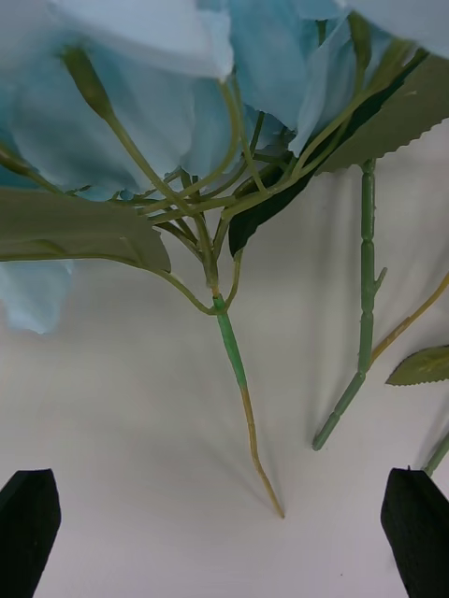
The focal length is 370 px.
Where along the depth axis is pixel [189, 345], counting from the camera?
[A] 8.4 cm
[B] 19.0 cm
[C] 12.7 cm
B
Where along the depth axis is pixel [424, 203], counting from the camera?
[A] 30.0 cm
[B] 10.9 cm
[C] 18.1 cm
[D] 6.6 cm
C
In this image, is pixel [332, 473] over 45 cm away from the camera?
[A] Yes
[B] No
B
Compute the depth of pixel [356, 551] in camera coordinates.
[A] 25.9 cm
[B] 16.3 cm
A
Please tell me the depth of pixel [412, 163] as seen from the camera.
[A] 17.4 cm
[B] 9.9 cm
A
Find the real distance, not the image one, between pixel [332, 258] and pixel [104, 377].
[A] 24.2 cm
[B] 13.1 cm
B
